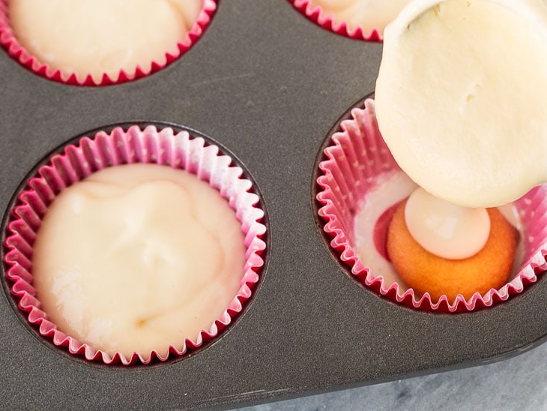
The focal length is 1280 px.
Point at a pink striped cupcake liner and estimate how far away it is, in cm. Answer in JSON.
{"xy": [116, 155], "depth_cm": 34.6}
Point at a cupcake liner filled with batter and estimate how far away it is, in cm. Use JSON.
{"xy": [130, 243], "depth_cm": 33.2}
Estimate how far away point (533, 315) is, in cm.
31.5
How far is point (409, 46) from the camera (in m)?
0.293
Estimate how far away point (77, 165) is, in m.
0.342
